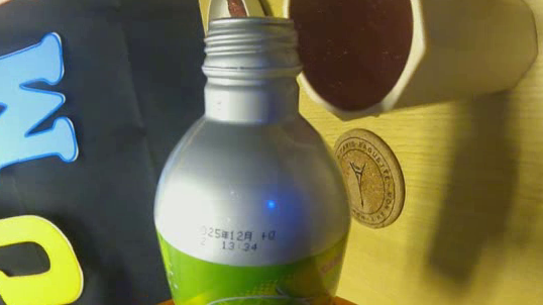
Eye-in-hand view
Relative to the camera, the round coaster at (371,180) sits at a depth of 308 millimetres.
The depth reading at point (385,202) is 298 millimetres.
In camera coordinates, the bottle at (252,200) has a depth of 83 millimetres.
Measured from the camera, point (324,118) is 357 millimetres away.
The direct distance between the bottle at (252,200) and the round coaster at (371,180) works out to 247 millimetres.
